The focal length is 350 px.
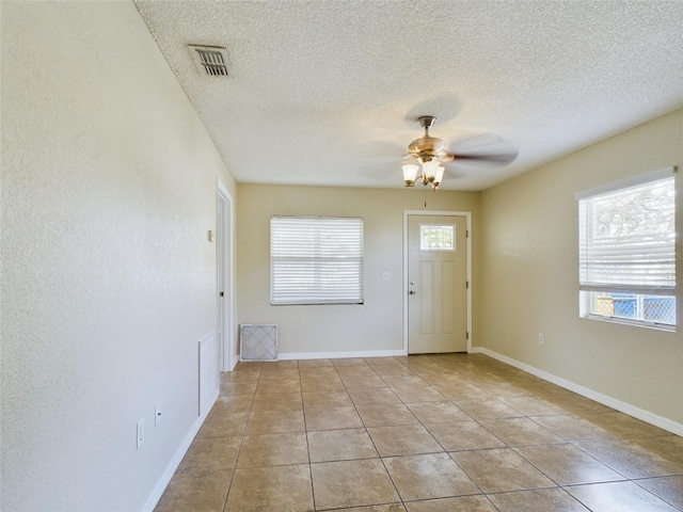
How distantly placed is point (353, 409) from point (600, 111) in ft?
10.1

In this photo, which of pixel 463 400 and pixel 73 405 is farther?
pixel 463 400

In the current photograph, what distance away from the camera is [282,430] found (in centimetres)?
271

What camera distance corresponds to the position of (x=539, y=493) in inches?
76.9

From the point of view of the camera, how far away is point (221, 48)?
6.09 ft

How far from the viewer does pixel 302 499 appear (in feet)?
6.24

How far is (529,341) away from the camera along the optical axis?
13.9 ft

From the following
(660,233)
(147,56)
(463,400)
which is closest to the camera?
(147,56)

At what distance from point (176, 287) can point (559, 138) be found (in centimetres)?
337

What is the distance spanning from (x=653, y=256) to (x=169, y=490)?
12.4ft

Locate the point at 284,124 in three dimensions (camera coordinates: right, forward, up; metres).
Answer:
(-0.46, 2.84, 1.07)

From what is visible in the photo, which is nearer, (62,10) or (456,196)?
(62,10)

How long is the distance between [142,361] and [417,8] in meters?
2.08

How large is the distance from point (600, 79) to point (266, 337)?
4258 millimetres

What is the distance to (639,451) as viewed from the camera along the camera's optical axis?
236cm

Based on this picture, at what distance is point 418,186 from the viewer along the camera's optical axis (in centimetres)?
496

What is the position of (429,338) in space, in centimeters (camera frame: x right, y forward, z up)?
(131, 519, -123)

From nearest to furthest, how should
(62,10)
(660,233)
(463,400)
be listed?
(62,10) → (660,233) → (463,400)

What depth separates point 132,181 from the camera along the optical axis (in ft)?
5.18

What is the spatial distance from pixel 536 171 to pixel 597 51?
240cm

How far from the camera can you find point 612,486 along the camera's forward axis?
6.57ft

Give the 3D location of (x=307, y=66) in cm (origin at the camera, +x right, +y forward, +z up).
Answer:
(-20, 203, 110)

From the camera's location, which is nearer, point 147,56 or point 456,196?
point 147,56
